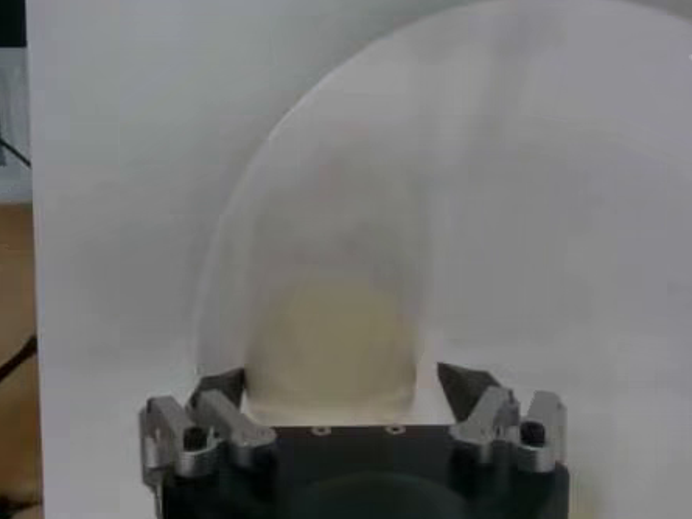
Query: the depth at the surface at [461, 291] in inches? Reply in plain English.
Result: The distance between the camera and the surface at [461, 291] comes out to 9.7 inches.
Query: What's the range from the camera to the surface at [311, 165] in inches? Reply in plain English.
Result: The camera is separated from the surface at [311, 165] by 8.8 inches.
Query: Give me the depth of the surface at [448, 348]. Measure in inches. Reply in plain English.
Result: The picture puts the surface at [448, 348] at a depth of 9.7 inches.
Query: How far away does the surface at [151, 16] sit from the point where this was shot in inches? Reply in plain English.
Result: Measured from the camera, the surface at [151, 16] is 9.3 inches away.
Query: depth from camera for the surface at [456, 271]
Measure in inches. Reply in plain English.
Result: By my estimate, the surface at [456, 271] is 9.6 inches from the camera.
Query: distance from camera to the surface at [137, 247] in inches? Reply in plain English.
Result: Along the camera's viewing axis, the surface at [137, 247] is 9.5 inches out.
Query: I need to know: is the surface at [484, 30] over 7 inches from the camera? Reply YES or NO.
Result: YES
